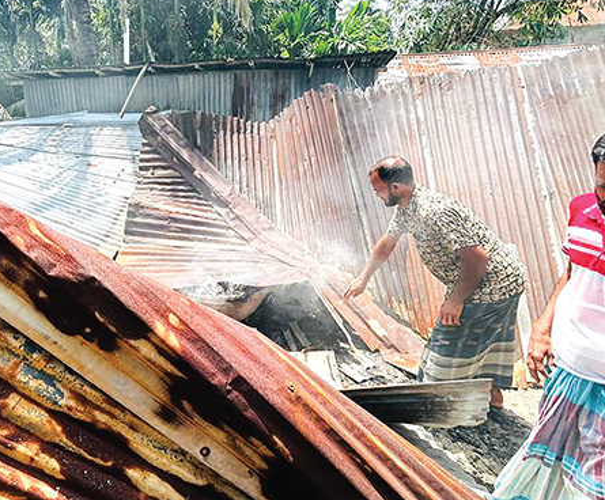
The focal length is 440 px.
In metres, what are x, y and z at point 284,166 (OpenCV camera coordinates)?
(-0.21, -0.97, 5.06)

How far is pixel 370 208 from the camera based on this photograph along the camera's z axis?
431 centimetres

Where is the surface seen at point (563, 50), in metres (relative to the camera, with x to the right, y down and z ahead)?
(6.49, -4.96, 11.00)

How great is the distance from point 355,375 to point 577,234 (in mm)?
1701

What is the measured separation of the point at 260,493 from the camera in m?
1.01

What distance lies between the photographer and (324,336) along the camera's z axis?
3414mm

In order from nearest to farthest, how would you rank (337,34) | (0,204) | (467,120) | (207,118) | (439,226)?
1. (0,204)
2. (439,226)
3. (467,120)
4. (207,118)
5. (337,34)

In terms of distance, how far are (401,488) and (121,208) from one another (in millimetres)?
4165

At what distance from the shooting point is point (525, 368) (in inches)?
140

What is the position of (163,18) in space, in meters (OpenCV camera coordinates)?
(-4.83, -8.04, 15.08)

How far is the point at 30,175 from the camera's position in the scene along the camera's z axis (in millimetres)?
4813

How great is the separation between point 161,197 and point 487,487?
3.83m

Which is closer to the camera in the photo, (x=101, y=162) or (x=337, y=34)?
(x=101, y=162)

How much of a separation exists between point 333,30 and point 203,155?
1100cm

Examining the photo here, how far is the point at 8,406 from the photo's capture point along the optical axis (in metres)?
0.86

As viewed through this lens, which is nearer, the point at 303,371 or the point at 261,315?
the point at 303,371

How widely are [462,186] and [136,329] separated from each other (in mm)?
3850

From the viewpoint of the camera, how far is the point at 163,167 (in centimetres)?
501

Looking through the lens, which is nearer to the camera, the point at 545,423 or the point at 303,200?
the point at 545,423

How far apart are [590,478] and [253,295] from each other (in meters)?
2.12

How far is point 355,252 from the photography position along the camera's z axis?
422 cm

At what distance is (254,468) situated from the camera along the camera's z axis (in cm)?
100

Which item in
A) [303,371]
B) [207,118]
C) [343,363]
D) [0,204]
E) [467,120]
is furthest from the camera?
[207,118]
